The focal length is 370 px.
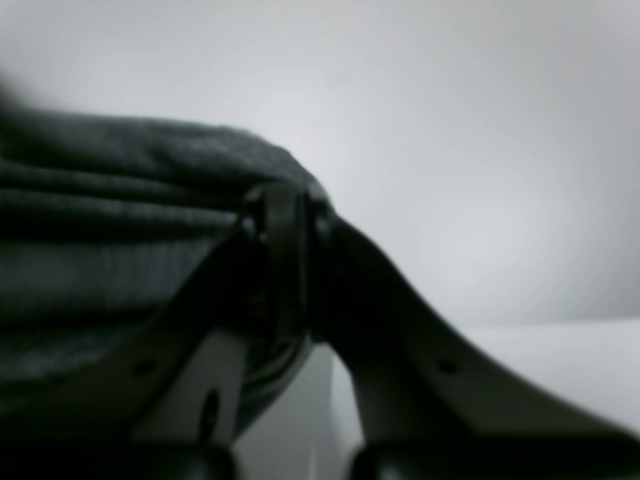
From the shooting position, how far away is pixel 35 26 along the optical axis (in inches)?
8.25

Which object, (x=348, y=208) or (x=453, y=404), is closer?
(x=453, y=404)

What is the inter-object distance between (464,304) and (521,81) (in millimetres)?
129

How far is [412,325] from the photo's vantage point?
6.7 centimetres

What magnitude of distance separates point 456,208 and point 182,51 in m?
0.172

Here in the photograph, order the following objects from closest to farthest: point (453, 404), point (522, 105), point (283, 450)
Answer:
point (453, 404), point (283, 450), point (522, 105)

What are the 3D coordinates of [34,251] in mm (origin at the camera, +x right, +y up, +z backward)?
(-128, -5, -159)

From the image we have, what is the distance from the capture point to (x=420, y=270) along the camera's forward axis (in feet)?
0.581

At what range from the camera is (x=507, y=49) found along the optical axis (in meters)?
0.214

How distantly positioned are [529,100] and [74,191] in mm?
233

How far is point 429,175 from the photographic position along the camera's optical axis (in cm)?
19.1

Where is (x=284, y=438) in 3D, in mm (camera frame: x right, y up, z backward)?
(-15, -83, -154)

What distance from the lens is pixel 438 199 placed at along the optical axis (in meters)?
0.188

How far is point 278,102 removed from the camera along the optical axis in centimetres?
19.9

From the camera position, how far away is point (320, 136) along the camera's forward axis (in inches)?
7.65

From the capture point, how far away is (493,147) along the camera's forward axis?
0.197 meters

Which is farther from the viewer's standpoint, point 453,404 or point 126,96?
point 126,96

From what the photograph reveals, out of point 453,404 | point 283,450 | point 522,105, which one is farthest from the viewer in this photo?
point 522,105

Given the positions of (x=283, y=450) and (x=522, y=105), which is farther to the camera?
(x=522, y=105)

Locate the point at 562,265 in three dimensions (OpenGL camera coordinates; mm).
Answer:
(115, -12, -182)

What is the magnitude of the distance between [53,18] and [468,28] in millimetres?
244

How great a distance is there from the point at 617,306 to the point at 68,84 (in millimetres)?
301

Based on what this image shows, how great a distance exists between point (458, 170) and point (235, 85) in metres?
0.127
